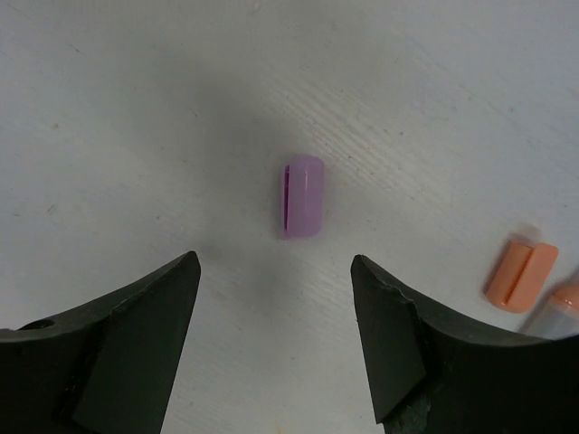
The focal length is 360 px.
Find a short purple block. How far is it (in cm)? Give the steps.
Pixel: (303, 195)
Edges: (282, 195), (323, 197)
Span in the image = sqrt((323 - 282)^2 + (197 - 195)^2) = 41 px
True span: about 2.1 cm
Distance from the camera = focal length * true span / span in the image = 360 * 2.1 / 41 = 18.4 cm
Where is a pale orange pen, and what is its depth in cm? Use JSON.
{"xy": [561, 310], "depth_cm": 20.9}
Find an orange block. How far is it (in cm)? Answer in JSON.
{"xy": [520, 275], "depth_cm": 19.7}
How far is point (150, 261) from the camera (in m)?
0.20
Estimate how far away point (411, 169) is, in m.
0.19
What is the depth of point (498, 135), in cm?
19.2
